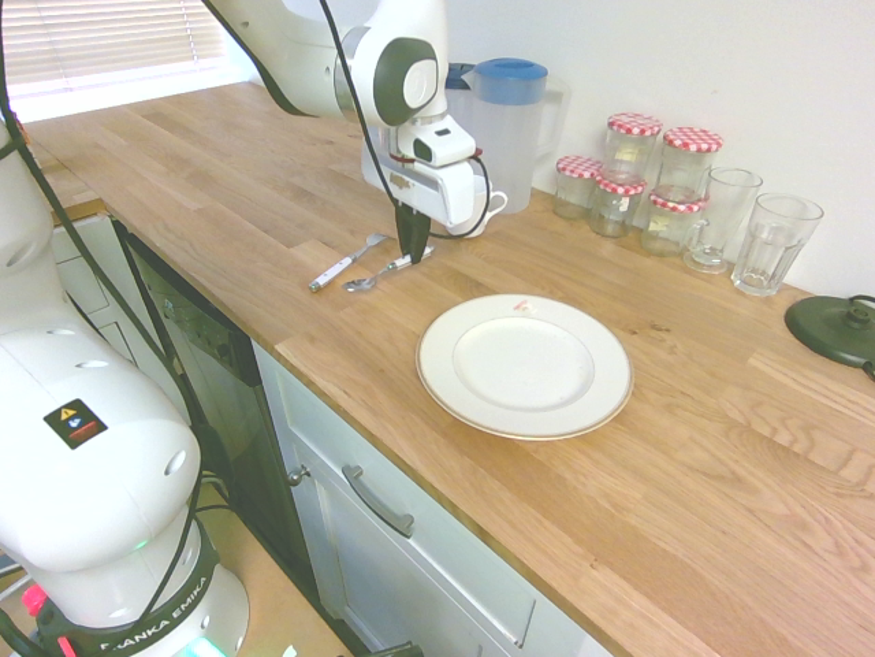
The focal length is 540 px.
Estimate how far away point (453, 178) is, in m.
0.64
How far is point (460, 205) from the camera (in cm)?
66.4
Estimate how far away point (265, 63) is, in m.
0.55
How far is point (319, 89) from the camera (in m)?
0.55
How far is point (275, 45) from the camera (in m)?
0.53
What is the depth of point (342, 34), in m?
0.54
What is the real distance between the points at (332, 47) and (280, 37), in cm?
5.3
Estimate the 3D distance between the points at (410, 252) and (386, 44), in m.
0.31
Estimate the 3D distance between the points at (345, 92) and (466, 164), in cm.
17.7
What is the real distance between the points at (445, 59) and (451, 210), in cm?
16.8
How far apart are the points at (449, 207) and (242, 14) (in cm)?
29.0
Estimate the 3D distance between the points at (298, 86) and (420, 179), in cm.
18.7
